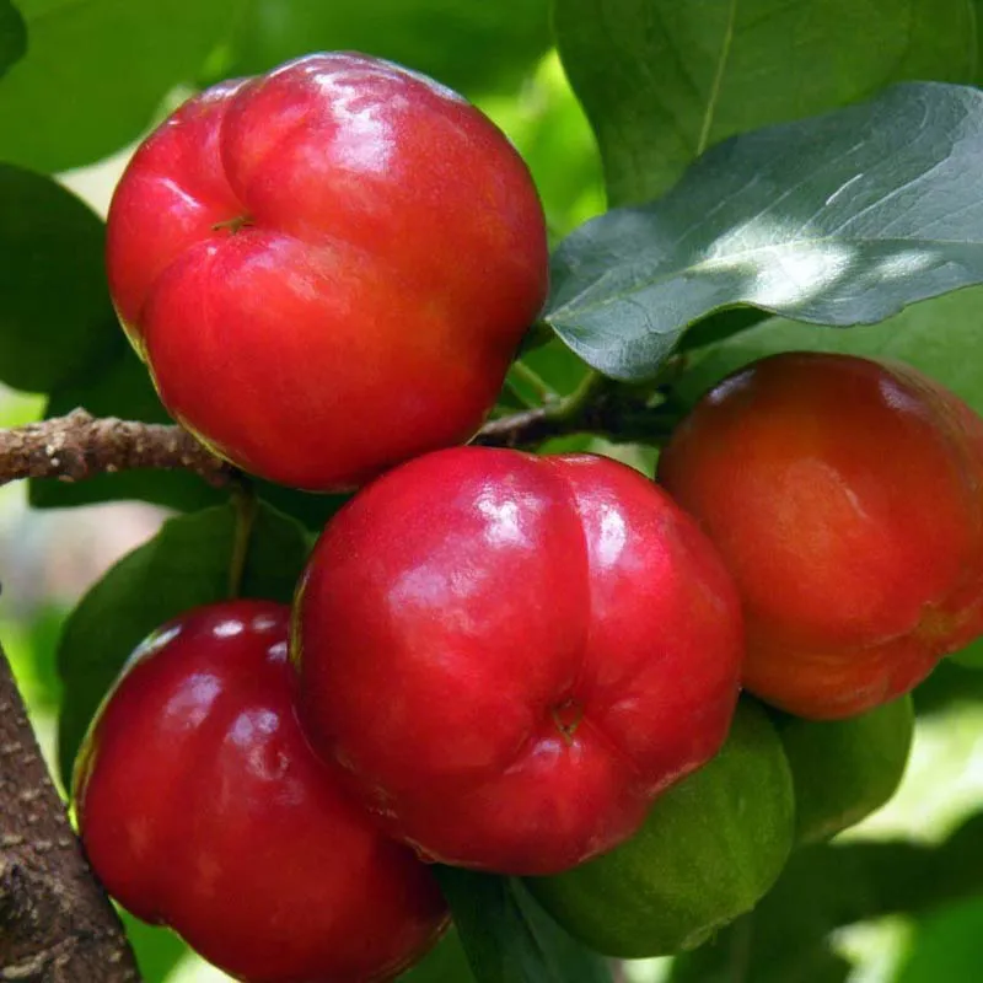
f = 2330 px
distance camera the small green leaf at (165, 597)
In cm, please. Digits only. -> 14.5
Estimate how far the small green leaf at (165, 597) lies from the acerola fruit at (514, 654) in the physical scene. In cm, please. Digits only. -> 4.3
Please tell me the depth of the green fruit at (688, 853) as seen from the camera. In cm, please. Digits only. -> 12.5
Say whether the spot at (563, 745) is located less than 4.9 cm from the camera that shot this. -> nope
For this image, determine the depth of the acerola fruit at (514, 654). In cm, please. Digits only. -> 10.8
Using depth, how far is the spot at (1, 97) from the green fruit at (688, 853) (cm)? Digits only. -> 7.0
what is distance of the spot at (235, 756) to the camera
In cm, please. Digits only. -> 12.2
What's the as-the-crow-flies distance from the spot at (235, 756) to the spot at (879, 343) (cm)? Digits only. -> 4.7
